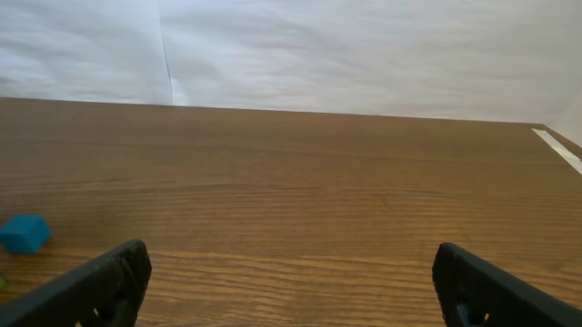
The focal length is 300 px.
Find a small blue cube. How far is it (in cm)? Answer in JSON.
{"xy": [25, 232], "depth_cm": 28.9}
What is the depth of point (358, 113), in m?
0.648
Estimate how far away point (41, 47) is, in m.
0.570
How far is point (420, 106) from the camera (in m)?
0.641
